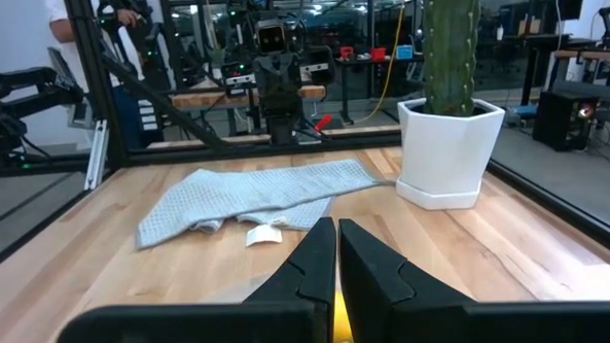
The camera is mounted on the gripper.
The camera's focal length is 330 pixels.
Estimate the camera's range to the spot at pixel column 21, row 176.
From the lens, the spot at pixel column 21, row 176 is about 71.8 centimeters away.

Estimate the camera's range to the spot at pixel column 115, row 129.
From the lens, the spot at pixel column 115, row 129 is about 70.5 centimeters away.

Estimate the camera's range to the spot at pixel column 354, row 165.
From the lens, the spot at pixel column 354, row 165 is about 63.7 centimeters away.

